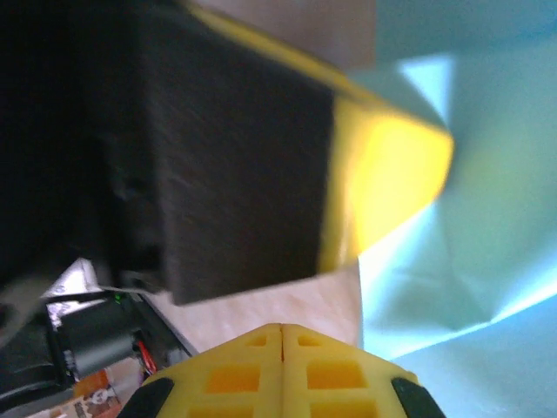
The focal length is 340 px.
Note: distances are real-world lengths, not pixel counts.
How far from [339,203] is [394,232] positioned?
0.044 m

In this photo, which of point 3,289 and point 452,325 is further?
point 452,325

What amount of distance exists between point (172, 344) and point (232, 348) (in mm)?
230

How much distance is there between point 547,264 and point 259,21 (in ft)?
0.372

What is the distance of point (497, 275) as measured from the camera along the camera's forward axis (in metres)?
0.079

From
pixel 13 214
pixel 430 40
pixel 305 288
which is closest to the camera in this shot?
pixel 13 214

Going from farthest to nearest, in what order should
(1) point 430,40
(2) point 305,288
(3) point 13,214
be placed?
(2) point 305,288 → (1) point 430,40 → (3) point 13,214

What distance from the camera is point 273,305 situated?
155 millimetres

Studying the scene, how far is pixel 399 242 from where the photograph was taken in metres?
0.098

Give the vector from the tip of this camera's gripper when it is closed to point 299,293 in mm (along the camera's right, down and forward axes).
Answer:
(8, -3, 45)

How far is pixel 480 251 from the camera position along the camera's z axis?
3.19 inches

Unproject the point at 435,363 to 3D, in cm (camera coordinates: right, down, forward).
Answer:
(4.5, 4.3, 9.7)

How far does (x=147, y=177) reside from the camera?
67mm

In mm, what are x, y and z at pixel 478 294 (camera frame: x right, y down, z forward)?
(49, 20, 84)

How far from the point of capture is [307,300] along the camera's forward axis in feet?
0.446

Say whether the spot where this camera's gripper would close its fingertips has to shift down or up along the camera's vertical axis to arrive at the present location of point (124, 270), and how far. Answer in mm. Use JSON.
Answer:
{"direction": "up", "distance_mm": 21}

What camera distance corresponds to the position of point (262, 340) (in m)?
0.081

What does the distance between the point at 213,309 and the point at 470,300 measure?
0.509ft

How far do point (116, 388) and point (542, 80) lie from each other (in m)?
0.732

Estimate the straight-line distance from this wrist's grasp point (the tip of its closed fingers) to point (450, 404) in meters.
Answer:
0.052

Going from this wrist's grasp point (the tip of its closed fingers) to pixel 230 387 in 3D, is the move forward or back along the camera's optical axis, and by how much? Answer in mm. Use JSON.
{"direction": "back", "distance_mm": 25}

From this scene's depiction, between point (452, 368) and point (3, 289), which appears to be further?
point (452, 368)

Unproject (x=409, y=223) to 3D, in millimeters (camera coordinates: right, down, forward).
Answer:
(36, 3, 94)

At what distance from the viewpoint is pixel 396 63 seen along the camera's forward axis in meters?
0.087

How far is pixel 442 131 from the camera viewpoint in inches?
3.10

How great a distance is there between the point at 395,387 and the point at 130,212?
2.47 inches

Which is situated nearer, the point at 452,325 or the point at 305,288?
the point at 452,325
